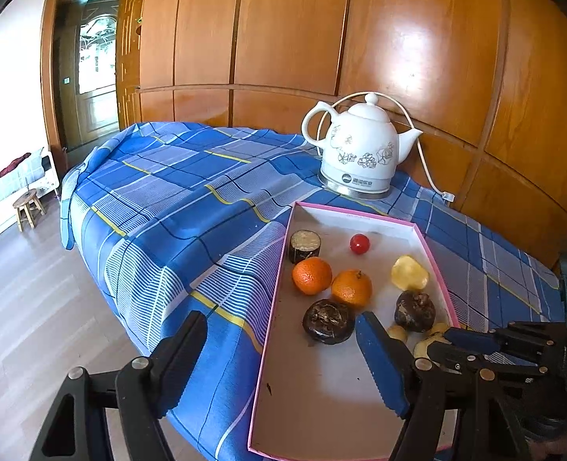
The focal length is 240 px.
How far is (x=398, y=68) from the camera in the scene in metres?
0.436

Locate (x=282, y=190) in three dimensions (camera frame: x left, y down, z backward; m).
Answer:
(0.001, -0.069, -0.417)

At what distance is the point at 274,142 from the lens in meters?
0.666

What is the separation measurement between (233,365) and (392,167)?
1.379ft

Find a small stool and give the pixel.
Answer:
(25, 206)

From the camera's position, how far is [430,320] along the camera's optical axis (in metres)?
0.200

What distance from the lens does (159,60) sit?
0.842m

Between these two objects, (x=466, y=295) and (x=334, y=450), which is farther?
(x=466, y=295)

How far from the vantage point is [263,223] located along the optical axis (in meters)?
0.346

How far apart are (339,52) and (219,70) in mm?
446

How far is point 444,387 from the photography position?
0.054 metres

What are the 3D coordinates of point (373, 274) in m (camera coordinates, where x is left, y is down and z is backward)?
(-0.108, 0.052, -0.274)

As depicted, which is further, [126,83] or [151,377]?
[126,83]

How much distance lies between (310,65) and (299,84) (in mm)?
69

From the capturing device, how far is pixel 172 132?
69.2cm

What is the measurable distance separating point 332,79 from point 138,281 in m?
0.627

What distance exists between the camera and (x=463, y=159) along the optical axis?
44.7cm

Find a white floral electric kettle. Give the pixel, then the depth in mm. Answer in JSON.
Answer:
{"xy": [362, 151], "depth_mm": 394}

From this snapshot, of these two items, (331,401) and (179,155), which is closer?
(331,401)
